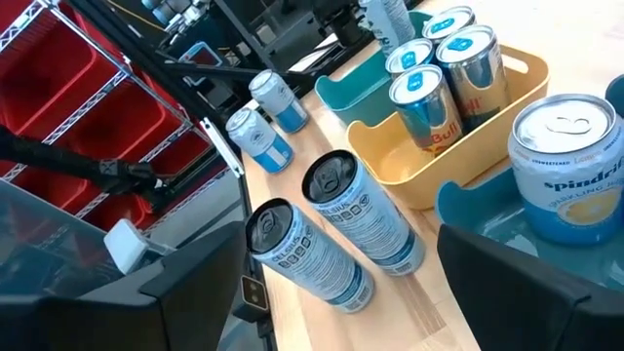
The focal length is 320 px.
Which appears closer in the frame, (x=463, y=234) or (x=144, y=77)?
(x=463, y=234)

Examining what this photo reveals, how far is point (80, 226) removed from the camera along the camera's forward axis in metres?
1.094

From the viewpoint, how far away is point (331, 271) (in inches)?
11.56

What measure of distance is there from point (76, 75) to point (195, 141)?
1.904 feet

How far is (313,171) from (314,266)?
0.276ft

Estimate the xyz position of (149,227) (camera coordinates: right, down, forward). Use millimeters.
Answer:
(-1026, 314, 1979)

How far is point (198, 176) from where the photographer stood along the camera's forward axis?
78.9 centimetres

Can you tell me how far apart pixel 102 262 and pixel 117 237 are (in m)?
0.331

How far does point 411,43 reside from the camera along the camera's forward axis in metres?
0.346

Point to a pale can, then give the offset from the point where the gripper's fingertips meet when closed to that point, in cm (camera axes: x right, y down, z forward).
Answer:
[565,167], offset (15.1, -2.5, 9.0)

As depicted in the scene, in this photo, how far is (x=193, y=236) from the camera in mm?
2343

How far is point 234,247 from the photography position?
0.093 m

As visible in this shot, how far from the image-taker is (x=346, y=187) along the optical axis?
0.245 meters

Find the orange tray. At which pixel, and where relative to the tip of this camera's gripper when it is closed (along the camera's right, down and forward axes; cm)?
(440, 160), offset (11.4, -3.5, 19.8)

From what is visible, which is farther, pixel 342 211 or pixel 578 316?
pixel 342 211

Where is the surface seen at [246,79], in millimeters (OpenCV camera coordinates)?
(-140, -208, 668)

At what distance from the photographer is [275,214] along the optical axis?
0.903 ft

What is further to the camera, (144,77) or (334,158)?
(144,77)

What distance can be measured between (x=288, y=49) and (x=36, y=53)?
2061 mm
